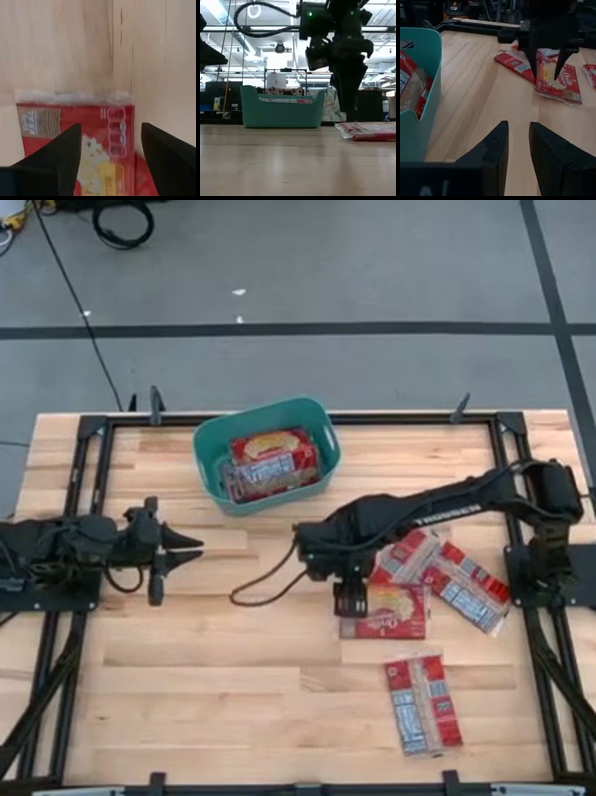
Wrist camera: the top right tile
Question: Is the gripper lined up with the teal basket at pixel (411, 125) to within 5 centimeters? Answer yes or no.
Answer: no

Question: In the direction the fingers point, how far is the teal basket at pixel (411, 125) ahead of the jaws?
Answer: about 7.1 centimeters

